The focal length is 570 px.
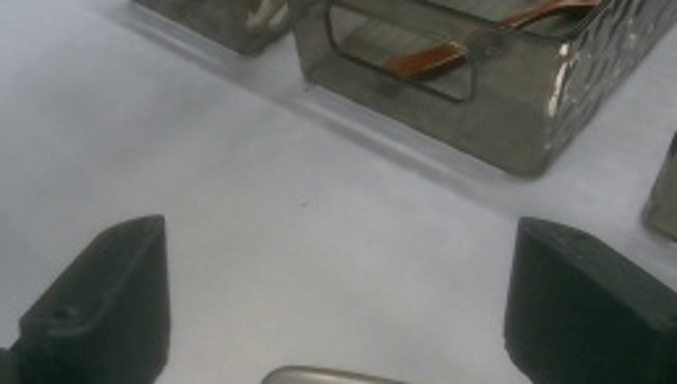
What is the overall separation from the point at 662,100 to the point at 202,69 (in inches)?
10.06

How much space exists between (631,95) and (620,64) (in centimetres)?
2.5

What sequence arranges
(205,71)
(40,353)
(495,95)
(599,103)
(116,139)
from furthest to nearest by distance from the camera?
(205,71)
(116,139)
(599,103)
(495,95)
(40,353)

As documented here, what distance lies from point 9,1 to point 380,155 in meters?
0.364

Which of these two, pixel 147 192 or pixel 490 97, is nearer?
pixel 490 97

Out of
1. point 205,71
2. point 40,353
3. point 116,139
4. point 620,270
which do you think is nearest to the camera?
point 40,353

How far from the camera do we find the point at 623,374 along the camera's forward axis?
7.5 cm

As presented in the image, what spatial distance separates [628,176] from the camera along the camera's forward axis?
265mm

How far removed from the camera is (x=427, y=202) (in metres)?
0.269

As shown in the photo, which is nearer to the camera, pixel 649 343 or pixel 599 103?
pixel 649 343

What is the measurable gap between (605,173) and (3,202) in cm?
30.9

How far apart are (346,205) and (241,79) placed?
123mm

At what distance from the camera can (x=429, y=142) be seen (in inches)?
11.55

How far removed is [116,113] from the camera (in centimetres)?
34.1

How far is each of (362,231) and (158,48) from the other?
0.213 metres

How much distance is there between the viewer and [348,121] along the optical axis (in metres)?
0.310

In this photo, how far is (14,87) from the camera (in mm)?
374

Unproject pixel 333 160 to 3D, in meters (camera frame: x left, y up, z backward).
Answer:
(0.004, 0.016, -0.293)

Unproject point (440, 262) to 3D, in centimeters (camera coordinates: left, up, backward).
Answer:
(-4.3, -3.0, -24.6)

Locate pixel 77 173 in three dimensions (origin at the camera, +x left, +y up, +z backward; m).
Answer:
(0.148, 0.010, -0.310)

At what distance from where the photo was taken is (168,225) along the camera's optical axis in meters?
0.278

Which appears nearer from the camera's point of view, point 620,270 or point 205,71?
point 620,270

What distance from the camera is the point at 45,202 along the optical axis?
0.979 ft
